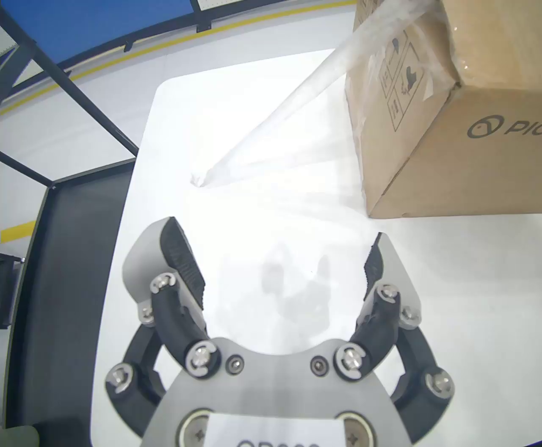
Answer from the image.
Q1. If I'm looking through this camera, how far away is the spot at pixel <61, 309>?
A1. 45 cm

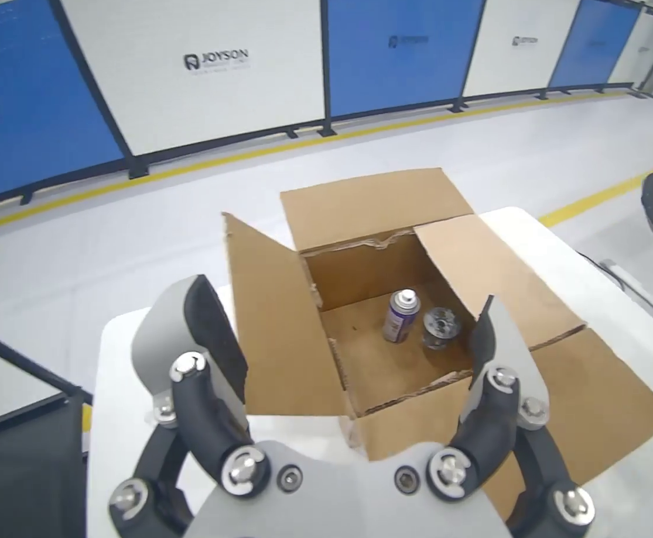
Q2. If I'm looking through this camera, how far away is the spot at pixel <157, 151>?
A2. 204 cm

